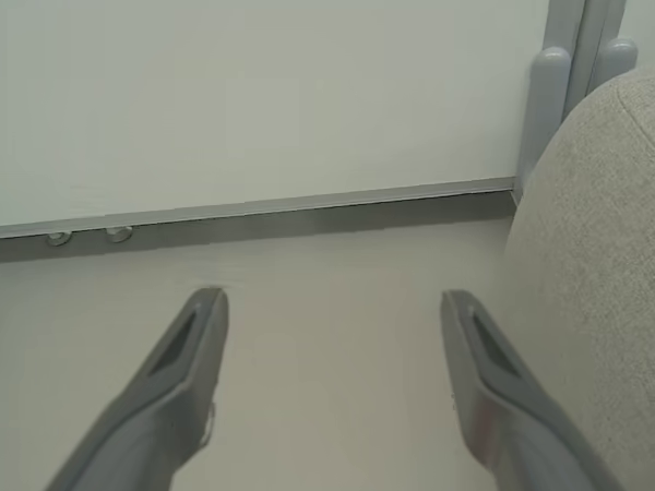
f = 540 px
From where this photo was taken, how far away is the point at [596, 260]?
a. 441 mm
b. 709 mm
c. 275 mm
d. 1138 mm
c
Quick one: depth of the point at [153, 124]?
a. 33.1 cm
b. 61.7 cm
b
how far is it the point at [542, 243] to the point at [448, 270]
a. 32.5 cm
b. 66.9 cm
a
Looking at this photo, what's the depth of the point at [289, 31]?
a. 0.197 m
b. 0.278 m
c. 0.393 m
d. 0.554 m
d
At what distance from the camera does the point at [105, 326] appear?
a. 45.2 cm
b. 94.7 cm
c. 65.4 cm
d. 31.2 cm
c
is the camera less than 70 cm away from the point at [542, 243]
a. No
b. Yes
b
